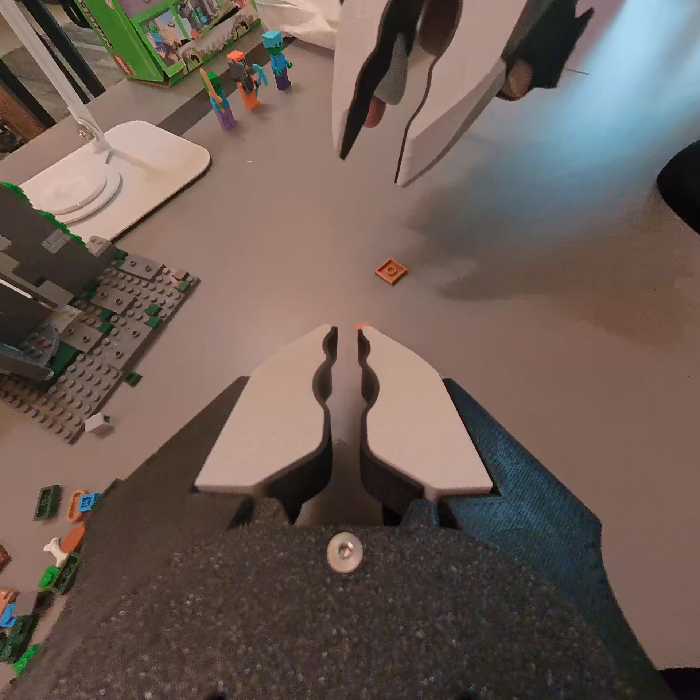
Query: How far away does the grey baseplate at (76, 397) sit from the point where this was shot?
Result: Maybe 18.4 centimeters.
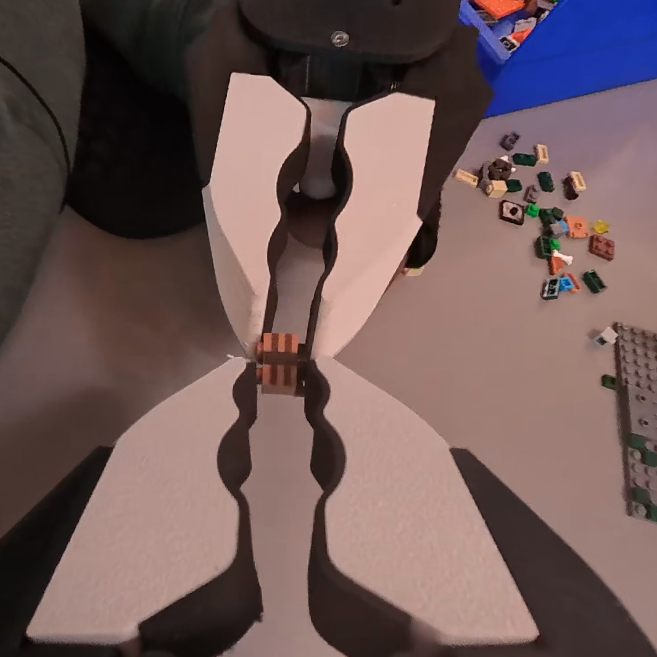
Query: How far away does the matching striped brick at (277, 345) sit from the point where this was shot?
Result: Maybe 14.3 centimeters.
